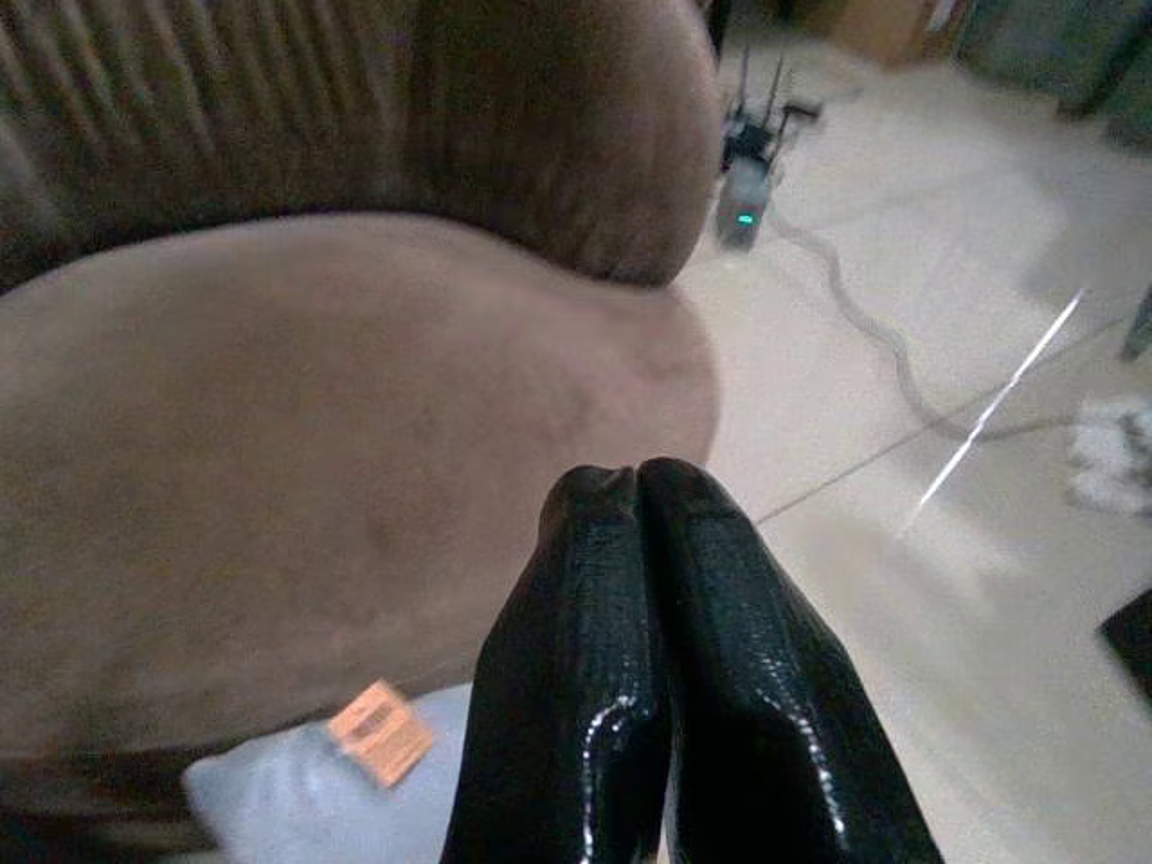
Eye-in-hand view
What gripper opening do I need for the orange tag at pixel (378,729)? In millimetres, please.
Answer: Something like 50mm.
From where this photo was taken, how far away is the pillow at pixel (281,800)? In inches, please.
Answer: That's 15.5in.
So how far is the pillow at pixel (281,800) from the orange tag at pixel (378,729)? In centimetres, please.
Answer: Around 5.9cm, point to point.
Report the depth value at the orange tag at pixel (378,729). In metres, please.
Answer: Approximately 0.414m.
